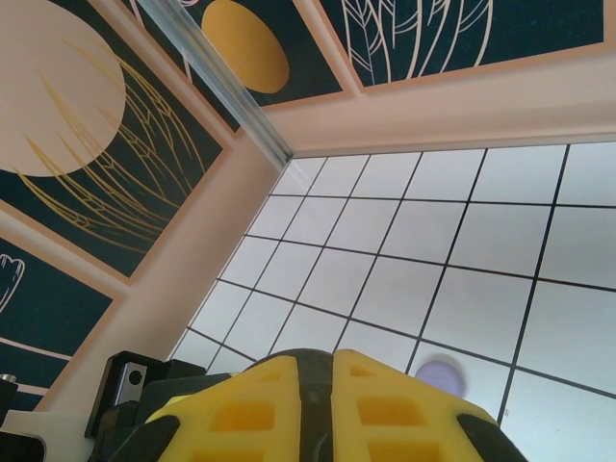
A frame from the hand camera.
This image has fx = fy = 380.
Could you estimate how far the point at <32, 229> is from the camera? around 552 mm
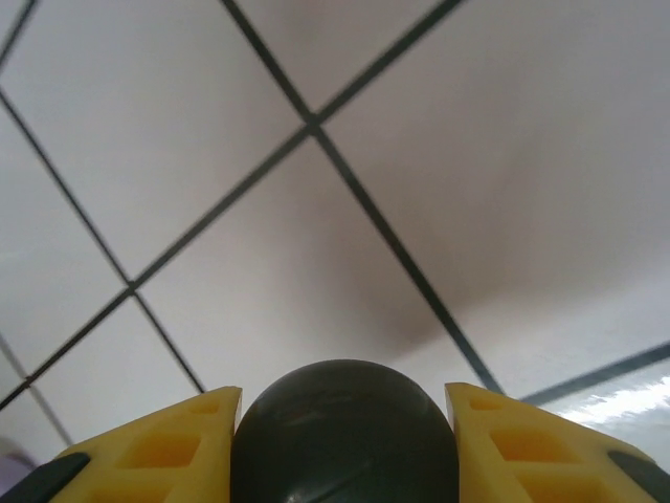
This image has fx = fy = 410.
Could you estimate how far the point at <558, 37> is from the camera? around 94 mm
